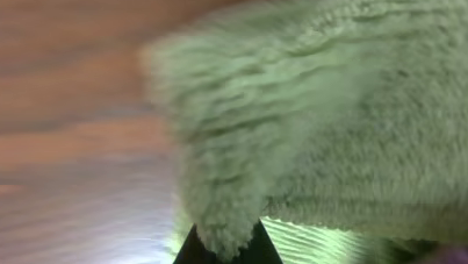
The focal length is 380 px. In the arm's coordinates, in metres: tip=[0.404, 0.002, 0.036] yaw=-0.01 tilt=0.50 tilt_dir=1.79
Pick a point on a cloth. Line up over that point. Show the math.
Cloth: pixel (376, 101)
Going straight down, the gripper lands at: (238, 193)
Offset right in the image ≈ 0.053 m
Offset up in the image ≈ 0.036 m
Image right, in the arm's axes = (cos(yaw), sin(yaw)) = (cos(-0.01), sin(-0.01)) = (1.000, -0.010)
Image up, in the arm's axes = (-sin(yaw), cos(yaw)) = (0.010, 1.000)
Move = offset right * image right + offset up * image up = 0.053 * (1.000, -0.010) + 0.036 * (0.010, 1.000) = (0.053, 0.035) m
Target = tip + move = (0.404, 0.002) + (0.053, 0.035) = (0.457, 0.037) m
Length of the move = sqrt(0.053^2 + 0.035^2) = 0.064 m
Lined up already (within 0.02 m)? 0.064 >= 0.02, so no
